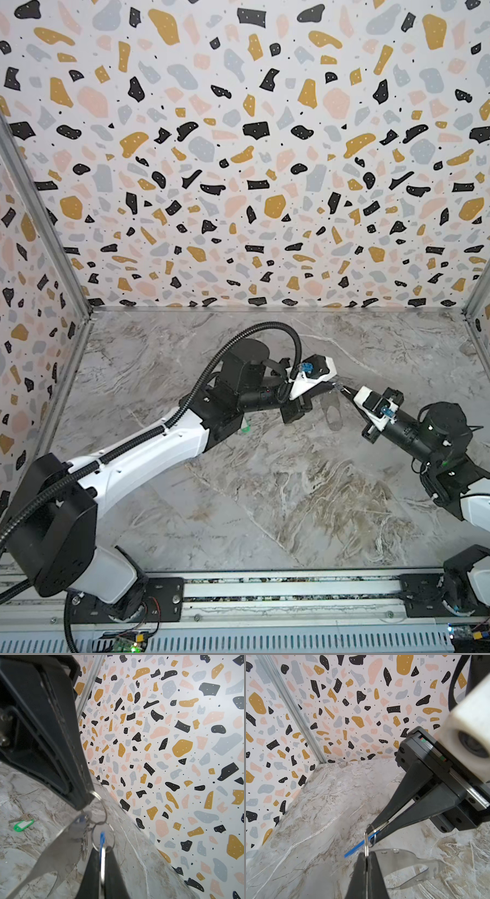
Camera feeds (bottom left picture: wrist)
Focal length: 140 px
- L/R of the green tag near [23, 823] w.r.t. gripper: left
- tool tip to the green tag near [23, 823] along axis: 19.0 centimetres
